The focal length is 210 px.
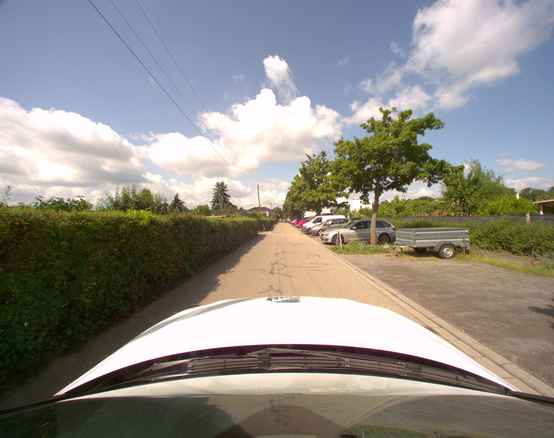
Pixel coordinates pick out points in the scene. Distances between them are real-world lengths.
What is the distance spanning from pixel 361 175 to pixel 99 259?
36.9 feet

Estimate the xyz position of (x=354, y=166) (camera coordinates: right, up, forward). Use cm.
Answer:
(347, 238, 983)

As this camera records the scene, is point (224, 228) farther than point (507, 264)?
Yes

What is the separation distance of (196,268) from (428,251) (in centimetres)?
926

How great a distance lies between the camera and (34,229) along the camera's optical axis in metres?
2.21

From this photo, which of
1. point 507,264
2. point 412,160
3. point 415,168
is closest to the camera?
point 507,264

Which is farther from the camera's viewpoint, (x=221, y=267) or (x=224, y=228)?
(x=224, y=228)

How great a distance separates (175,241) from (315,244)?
29.2 feet

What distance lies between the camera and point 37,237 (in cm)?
222

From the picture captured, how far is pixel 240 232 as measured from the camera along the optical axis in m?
12.7

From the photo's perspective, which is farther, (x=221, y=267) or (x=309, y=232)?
(x=309, y=232)

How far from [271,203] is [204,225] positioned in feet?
217

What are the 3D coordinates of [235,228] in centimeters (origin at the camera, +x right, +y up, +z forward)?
(-261, -61, 1195)

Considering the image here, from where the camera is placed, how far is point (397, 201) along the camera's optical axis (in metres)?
28.2

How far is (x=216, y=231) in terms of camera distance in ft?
26.9

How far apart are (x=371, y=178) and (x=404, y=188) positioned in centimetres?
164

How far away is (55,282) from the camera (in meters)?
2.41

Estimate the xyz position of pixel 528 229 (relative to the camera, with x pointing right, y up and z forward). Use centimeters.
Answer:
(931, -42, 779)

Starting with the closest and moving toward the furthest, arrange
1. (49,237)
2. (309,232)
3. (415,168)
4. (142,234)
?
(49,237) → (142,234) → (415,168) → (309,232)

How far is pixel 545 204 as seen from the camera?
978 centimetres

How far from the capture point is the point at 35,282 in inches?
83.7

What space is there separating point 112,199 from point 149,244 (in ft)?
27.3

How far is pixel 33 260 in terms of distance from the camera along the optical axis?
2.19 meters
